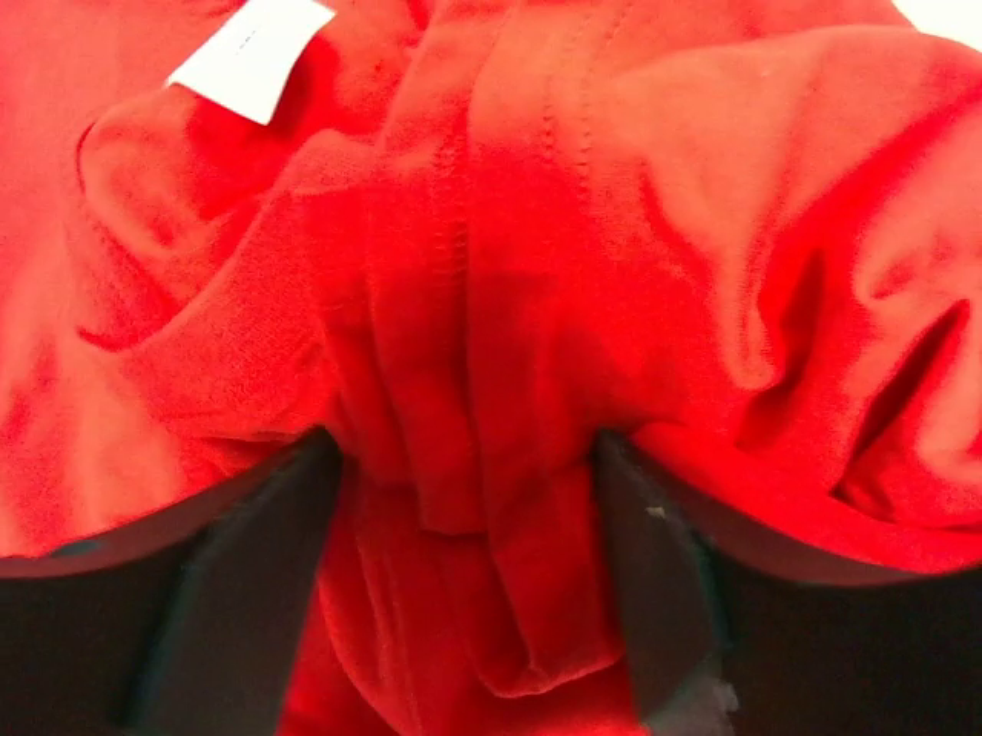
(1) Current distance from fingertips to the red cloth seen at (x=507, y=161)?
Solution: About 7.2 centimeters.
